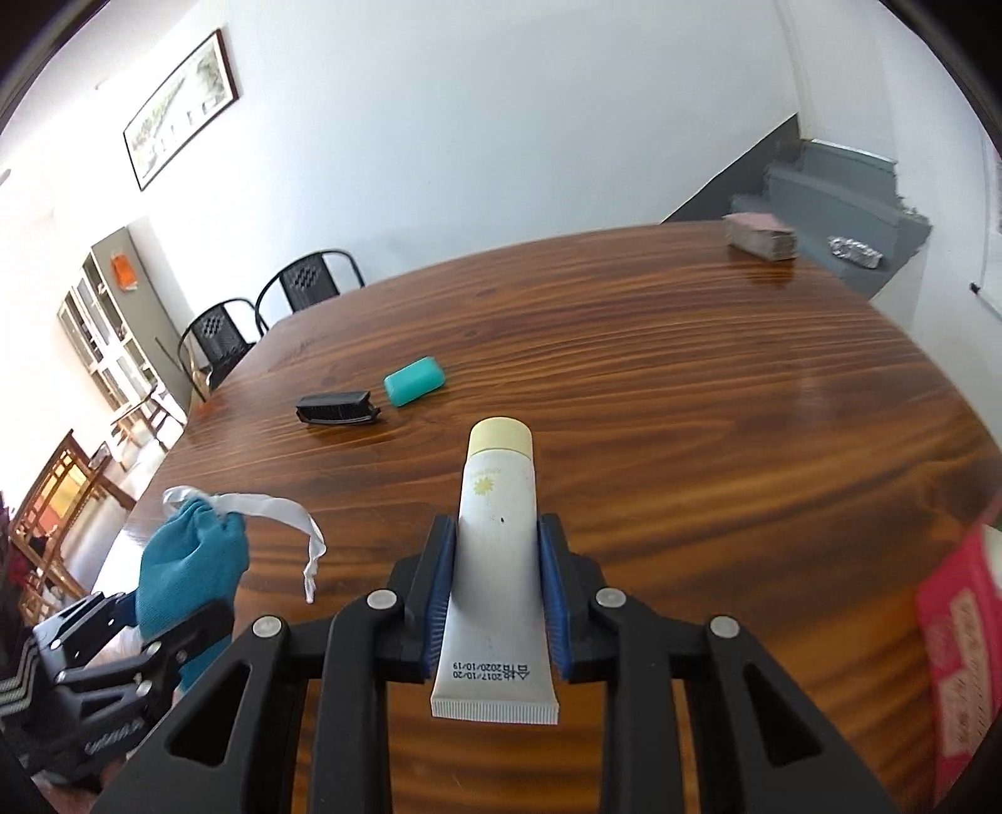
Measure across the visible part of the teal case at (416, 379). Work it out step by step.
Physical span ≈ 5.4 cm
Opposite edges: (387, 395), (440, 367)
Span in the image = √((440 − 387)² + (395 − 367)²) = 60 px
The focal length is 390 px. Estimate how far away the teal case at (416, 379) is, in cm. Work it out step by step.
Depth = focal length × physical span ÷ span in the image = 390 × 5.4 ÷ 60 = 35.1 cm
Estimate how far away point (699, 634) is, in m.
0.07
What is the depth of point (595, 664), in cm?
6.5
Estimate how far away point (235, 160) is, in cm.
139.8
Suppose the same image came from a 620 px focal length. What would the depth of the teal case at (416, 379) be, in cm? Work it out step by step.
Depth = focal length × physical span ÷ span in the image = 620 × 5.4 ÷ 60 = 55.8 cm
